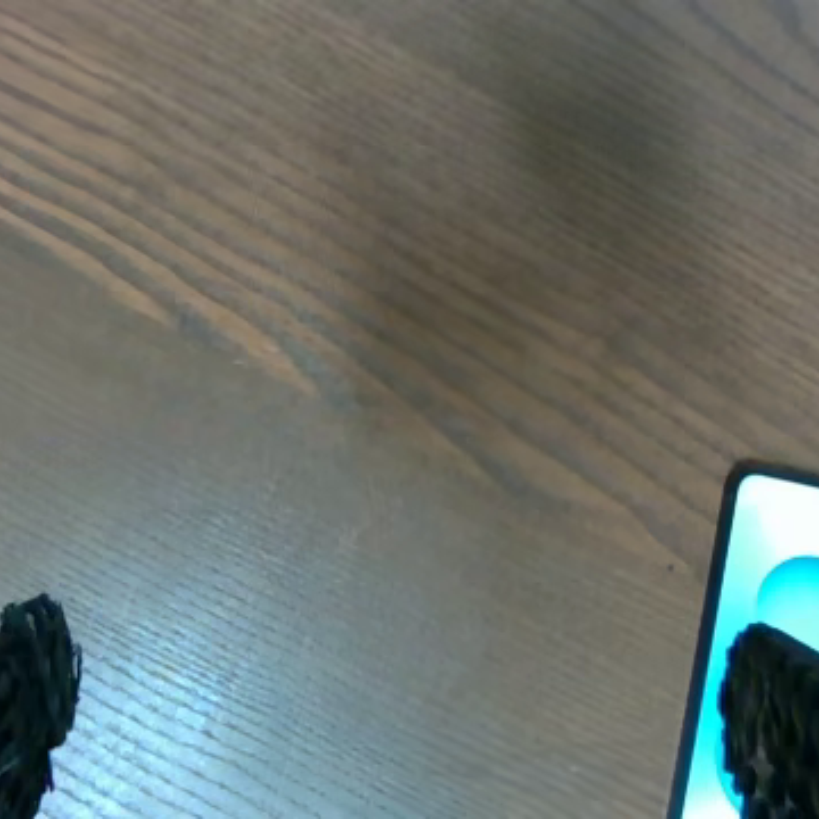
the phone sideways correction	162mm to the right
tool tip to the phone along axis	164mm
